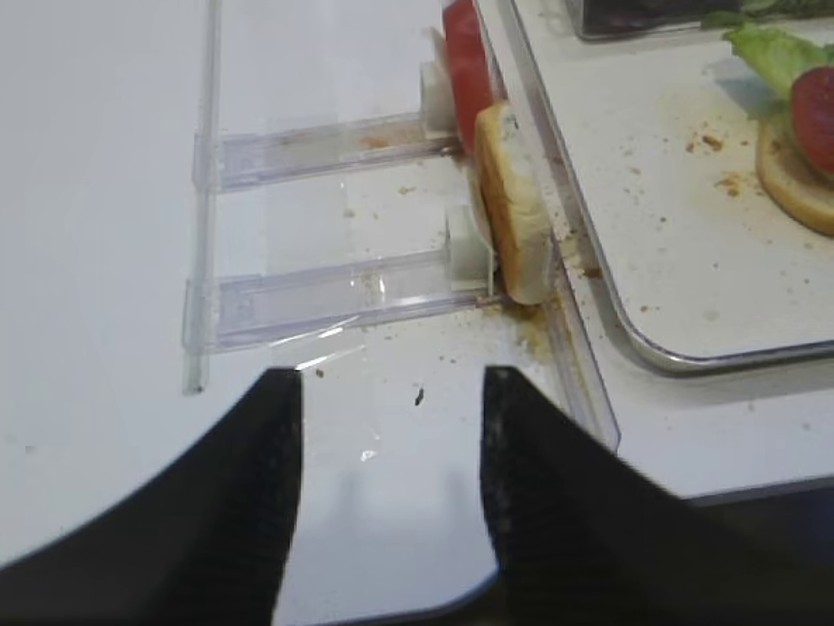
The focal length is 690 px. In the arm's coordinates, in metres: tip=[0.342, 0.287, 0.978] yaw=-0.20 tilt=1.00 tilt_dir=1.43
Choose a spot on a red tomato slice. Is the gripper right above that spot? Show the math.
Red tomato slice: pixel (815, 87)
Where the gripper would land: (427, 596)
Gap right in the image ≈ 0.194 m
Gap up in the image ≈ 0.207 m
Image right, in the arm's axes = (cos(yaw), sin(yaw)) = (cos(-0.20), sin(-0.20)) = (0.980, -0.199)
Image up, in the arm's axes = (-sin(yaw), cos(yaw)) = (0.199, 0.980)
Move = gap right × image right + gap up × image up = 0.194 × (0.980, -0.199) + 0.207 × (0.199, 0.980) = (0.231, 0.164) m
Target = tip + move = (0.342, 0.287) + (0.231, 0.164) = (0.573, 0.451) m
Length of the move = √(0.231² + 0.164²) = 0.283 m
Lined up (within 0.02 m)? 0.283 ≥ 0.02, so no
